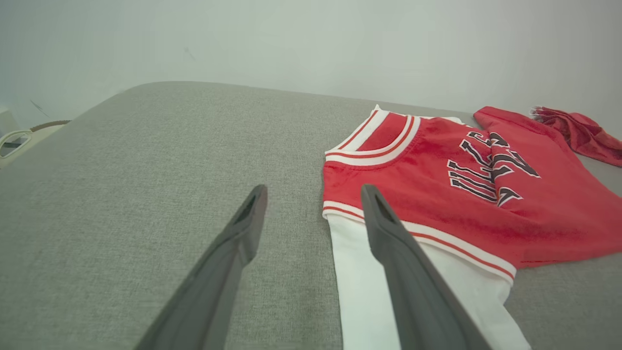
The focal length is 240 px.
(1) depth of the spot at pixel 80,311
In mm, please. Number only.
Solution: 131
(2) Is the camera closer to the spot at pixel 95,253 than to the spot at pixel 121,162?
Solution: Yes
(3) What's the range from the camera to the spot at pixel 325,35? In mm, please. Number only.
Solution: 542
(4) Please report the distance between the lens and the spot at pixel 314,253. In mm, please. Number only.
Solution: 172
